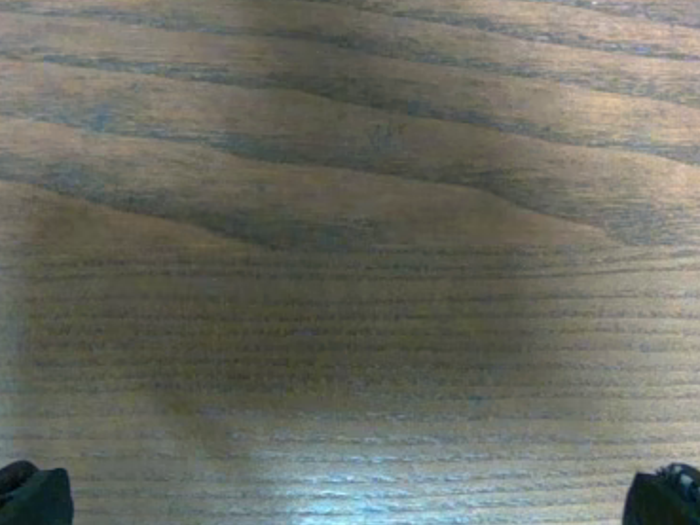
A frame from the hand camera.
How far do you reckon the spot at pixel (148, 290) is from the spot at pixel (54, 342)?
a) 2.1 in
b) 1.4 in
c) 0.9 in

c) 0.9 in

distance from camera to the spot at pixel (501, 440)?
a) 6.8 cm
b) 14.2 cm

b) 14.2 cm

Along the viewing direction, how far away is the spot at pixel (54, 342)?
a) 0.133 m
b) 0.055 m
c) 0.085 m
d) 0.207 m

a) 0.133 m

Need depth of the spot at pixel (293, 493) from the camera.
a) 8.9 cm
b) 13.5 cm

b) 13.5 cm

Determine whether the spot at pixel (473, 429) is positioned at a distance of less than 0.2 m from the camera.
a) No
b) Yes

b) Yes

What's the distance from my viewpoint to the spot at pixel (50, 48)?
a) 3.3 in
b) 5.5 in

b) 5.5 in

